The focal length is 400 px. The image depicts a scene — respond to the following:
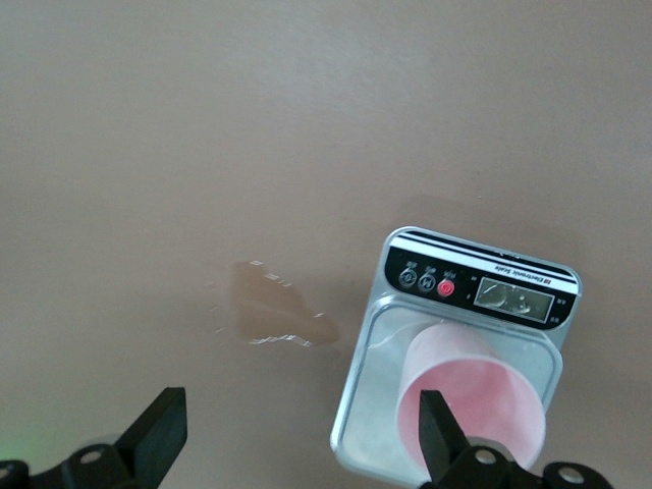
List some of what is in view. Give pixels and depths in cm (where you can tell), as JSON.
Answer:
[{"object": "cup", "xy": [471, 391]}, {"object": "scale", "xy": [379, 347], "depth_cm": 29.9}]

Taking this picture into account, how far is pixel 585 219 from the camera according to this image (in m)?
0.293

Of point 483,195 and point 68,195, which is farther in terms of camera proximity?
point 68,195

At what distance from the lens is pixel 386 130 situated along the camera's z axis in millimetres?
299

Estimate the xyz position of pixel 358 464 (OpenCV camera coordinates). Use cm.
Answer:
(2.3, 17.4, 31.7)

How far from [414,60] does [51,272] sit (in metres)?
0.362

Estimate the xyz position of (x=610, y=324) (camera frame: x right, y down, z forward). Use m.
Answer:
(0.219, 0.059, 0.305)

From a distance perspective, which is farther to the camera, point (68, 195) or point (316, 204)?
point (68, 195)

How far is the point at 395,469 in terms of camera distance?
12.43 inches

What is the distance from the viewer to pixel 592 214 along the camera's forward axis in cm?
29.2

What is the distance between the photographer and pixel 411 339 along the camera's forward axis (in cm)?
29.5

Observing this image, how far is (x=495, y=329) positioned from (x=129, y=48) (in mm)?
356

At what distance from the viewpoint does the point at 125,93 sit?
31.9cm

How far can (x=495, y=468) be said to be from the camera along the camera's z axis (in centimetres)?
9.9

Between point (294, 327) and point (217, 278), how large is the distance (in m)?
0.079

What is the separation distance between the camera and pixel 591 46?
10.68 inches

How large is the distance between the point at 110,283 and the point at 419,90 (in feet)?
1.015

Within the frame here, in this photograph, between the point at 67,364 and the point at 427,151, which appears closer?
the point at 427,151
